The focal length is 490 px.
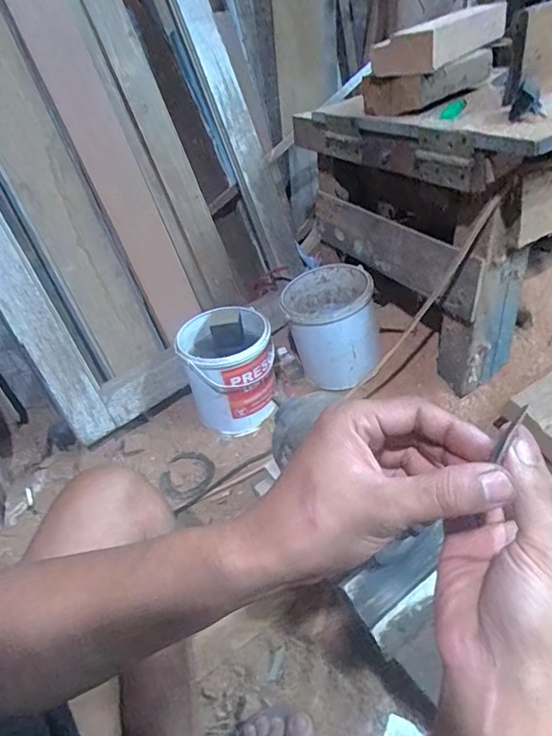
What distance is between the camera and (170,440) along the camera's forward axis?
1.004 metres

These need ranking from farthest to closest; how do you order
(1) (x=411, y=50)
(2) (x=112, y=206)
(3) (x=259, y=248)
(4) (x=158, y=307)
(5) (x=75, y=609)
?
(3) (x=259, y=248) > (4) (x=158, y=307) > (2) (x=112, y=206) > (1) (x=411, y=50) > (5) (x=75, y=609)

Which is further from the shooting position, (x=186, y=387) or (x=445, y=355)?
(x=186, y=387)

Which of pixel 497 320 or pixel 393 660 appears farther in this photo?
pixel 497 320

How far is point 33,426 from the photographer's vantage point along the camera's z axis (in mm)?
1109

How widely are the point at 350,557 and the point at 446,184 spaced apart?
64.2cm

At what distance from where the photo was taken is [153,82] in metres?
1.046

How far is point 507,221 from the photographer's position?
0.710 meters

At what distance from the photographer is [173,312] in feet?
3.720

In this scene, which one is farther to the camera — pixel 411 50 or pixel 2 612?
pixel 411 50

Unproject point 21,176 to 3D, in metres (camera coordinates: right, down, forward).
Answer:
(-0.504, -0.378, 0.959)

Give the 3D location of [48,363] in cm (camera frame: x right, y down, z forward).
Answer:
(-41.6, -0.9, 88.7)

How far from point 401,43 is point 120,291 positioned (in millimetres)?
711

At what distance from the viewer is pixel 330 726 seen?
593 millimetres

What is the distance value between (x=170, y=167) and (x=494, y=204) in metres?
0.670

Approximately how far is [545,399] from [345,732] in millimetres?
539

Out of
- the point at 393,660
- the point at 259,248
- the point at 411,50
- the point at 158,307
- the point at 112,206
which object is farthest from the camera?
the point at 259,248

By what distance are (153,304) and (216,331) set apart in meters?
0.217

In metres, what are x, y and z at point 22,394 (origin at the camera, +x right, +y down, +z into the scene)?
(-0.607, 0.064, 1.161)

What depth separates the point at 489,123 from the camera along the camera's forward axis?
2.243ft

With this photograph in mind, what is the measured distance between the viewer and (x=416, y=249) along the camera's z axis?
0.874 m

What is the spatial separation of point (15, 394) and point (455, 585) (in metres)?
1.147

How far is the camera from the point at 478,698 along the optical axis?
0.767ft
